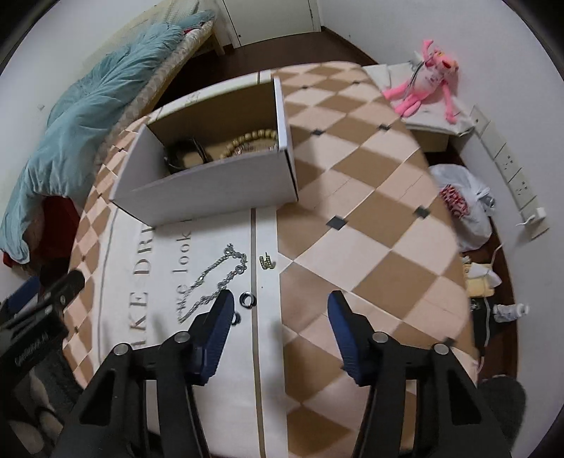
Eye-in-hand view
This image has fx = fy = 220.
The table located at (x=353, y=211) — depth? -> 18.7 cm
From the camera, how far is the spot at (x=216, y=236)? -> 20.7 cm
Checking: how far is the pink plush toy located at (x=422, y=88) from the open white cardboard box located at (x=212, y=186)? -> 80.8 cm
Answer this for the image: the plastic bag located at (x=461, y=208) closer to the camera than the open white cardboard box located at (x=212, y=186)? -> no
How far is the table located at (x=353, y=211) from the plastic bag located at (x=461, y=208)? -> 46.9 cm
